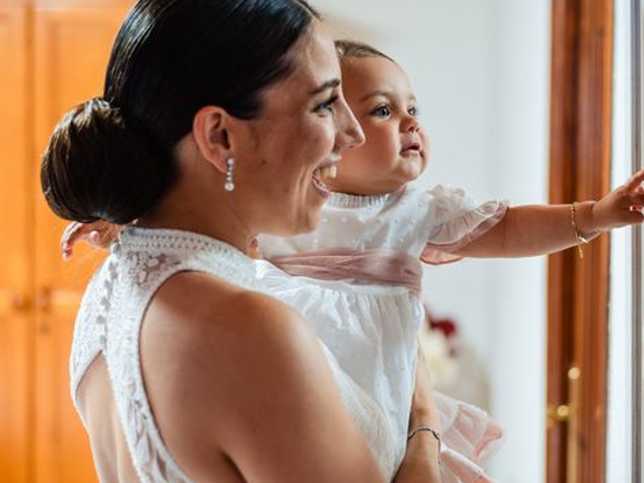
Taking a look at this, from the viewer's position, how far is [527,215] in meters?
1.25

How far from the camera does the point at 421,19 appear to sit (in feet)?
11.2

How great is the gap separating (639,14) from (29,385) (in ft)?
7.47

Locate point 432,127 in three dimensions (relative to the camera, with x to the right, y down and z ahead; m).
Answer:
(0.38, -0.39, 3.41)

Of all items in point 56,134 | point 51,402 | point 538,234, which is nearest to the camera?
point 56,134

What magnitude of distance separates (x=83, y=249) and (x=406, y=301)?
6.27 feet

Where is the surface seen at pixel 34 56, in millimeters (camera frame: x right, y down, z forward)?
(-867, -559, 3044)

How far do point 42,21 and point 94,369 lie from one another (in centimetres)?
228

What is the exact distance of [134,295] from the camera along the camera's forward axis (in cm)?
92

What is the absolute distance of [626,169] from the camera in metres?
1.46

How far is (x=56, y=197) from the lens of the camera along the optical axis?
992mm

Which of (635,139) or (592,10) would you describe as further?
(592,10)

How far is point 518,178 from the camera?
2.73 m

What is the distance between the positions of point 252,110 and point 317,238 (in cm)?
40

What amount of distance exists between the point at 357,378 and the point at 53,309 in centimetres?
204

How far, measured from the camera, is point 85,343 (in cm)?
100

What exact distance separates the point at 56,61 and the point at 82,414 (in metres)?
2.18

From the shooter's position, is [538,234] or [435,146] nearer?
[538,234]

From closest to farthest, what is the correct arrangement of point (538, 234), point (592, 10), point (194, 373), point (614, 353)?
point (194, 373) < point (538, 234) < point (614, 353) < point (592, 10)

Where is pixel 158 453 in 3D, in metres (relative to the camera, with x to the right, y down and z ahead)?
(-0.14, 0.18, 0.87)

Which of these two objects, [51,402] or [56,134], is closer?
[56,134]

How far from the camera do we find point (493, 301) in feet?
11.0

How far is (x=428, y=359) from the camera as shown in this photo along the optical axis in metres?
3.08
